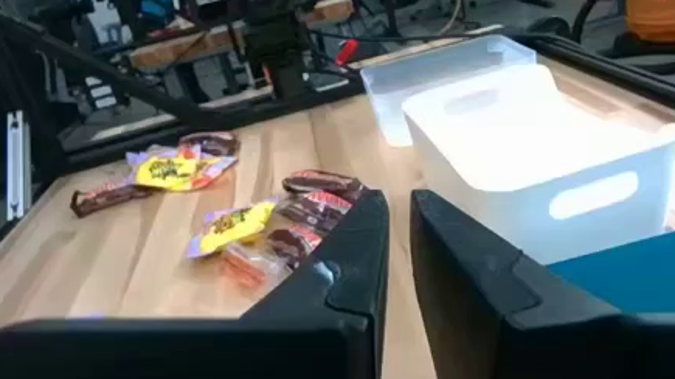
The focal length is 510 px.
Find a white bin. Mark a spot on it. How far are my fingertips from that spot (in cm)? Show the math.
Where the fingertips would meet: pixel (410, 216), depth ≈ 10.9 cm
White bin: pixel (557, 174), depth ≈ 28.6 cm
Forward = object depth - fingertip depth = 28.6 - 10.9 = 17.7 cm
Right of the fingertips ≈ 10.1 cm
Down from the fingertips ≈ 0.7 cm
Straight-line distance = sqrt(forward^2 + right^2 + down^2) = sqrt(17.7^2 + 10.1^2 + 0.7^2) = 20.4 cm
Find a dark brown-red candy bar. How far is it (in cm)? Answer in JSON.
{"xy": [216, 142], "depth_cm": 67.8}
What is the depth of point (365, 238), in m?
0.081
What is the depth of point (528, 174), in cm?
43.3
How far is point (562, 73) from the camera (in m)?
0.637
